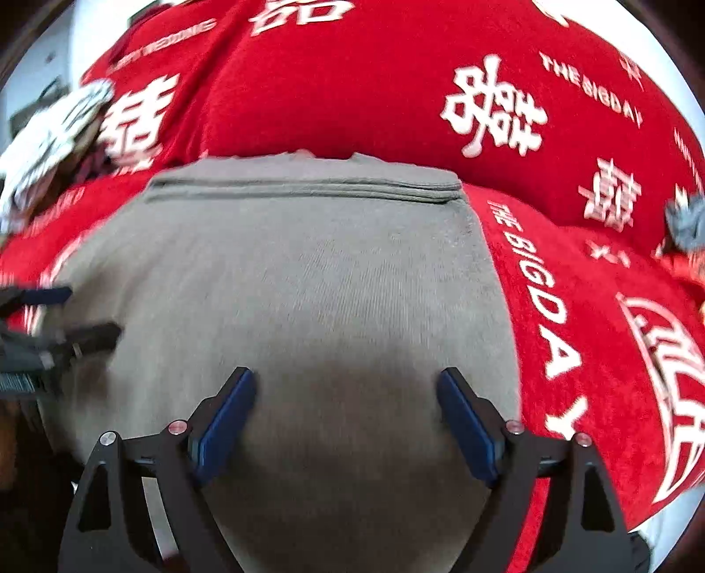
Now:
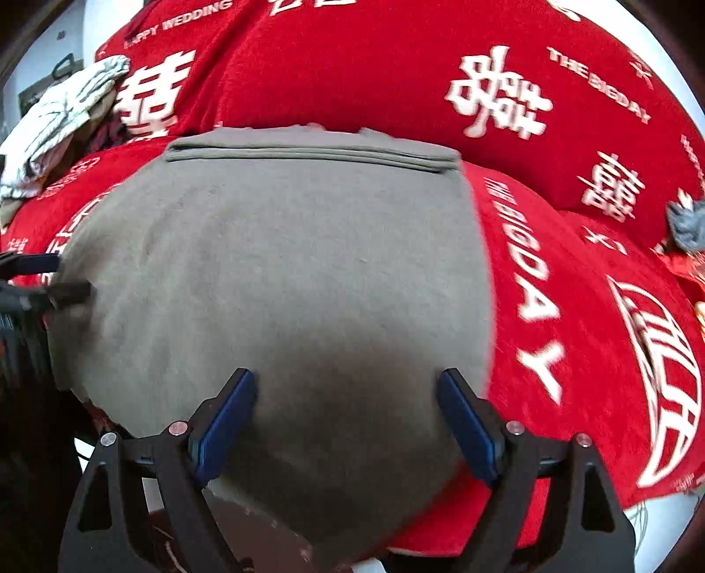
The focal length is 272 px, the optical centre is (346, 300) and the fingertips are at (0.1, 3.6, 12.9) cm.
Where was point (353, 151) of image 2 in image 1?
[348, 185]
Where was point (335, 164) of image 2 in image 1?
[330, 200]
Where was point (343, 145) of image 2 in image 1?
[337, 177]
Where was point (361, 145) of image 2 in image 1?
[356, 176]
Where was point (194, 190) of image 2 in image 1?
[179, 231]
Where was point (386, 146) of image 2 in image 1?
[382, 176]
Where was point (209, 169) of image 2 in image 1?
[193, 209]
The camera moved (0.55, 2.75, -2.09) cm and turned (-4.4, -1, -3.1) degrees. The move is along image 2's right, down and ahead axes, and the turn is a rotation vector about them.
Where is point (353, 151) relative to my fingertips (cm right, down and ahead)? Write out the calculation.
Same point in image 1: (348, 185)
Lens distortion: too large to triangulate
Depth ≈ 25.5 cm
Right of the camera ≈ 0.8 cm
Down from the camera ≈ -15.7 cm
From the fingertips = (right, down, depth) - fingertips = (0.8, -15.7, 25.5) - (0.1, 3.6, 12.9) = (0.7, -19.3, 12.6) cm
Would the fingertips close on that exact spot? no
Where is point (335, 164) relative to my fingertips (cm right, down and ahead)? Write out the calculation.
Same point in image 1: (330, 200)
Lens distortion: too large to triangulate
Depth ≈ 24.8 cm
Right of the camera ≈ -1.0 cm
Down from the camera ≈ -13.6 cm
From the fingertips = (right, down, depth) - fingertips = (-1.0, -13.6, 24.8) - (0.1, 3.6, 12.9) = (-1.1, -17.2, 11.9) cm
Would the fingertips close on that exact spot? no
